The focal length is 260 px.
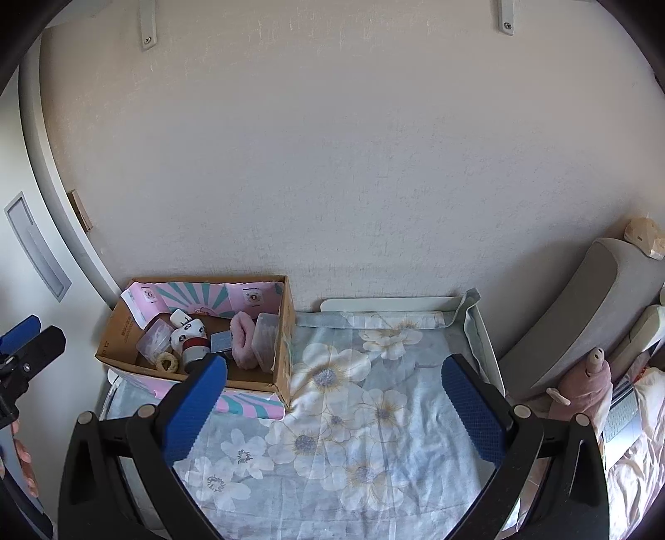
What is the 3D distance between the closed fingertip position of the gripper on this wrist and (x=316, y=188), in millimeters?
213

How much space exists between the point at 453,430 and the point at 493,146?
0.378m

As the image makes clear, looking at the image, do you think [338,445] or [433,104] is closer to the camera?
[433,104]

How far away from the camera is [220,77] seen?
0.194 metres

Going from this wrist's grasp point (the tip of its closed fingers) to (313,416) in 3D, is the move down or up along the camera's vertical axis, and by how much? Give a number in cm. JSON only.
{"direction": "down", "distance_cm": 15.4}

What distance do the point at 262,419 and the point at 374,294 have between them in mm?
254

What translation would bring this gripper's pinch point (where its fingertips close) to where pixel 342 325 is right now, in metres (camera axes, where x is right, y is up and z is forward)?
(0.016, -0.043, 0.290)

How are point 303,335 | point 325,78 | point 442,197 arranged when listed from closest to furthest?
point 325,78 → point 442,197 → point 303,335

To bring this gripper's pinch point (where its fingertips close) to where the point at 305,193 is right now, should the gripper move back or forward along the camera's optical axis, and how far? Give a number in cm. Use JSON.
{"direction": "forward", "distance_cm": 16.4}

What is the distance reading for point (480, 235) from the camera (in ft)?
1.011

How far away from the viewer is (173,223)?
1.050ft

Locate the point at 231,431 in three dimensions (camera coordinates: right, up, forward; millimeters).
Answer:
(-137, -211, 284)

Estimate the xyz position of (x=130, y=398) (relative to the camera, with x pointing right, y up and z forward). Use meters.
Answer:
(-0.339, -0.203, 0.293)

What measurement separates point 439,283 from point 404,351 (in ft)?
0.402

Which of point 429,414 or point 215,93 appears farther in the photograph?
point 429,414

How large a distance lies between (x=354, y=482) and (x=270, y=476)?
0.349 feet

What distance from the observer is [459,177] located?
0.257 meters

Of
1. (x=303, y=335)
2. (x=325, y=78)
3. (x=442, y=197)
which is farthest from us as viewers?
(x=303, y=335)

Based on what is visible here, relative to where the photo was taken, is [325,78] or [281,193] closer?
[325,78]

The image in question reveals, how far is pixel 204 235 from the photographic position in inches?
13.20

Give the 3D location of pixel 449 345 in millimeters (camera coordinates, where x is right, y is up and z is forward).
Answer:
(201, -117, 393)

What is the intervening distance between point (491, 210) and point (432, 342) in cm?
23.4

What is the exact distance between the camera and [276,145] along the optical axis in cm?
25.2

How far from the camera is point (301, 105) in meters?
0.221

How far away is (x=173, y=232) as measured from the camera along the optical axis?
1.086 ft

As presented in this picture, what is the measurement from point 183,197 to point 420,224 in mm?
319

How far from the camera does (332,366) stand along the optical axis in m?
0.371
